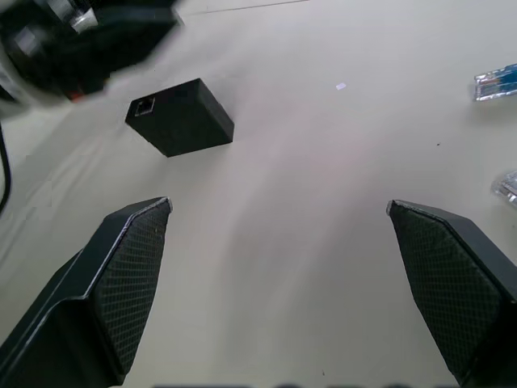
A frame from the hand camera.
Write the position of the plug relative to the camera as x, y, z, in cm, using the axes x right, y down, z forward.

(10.8, -5.1, 14.1)

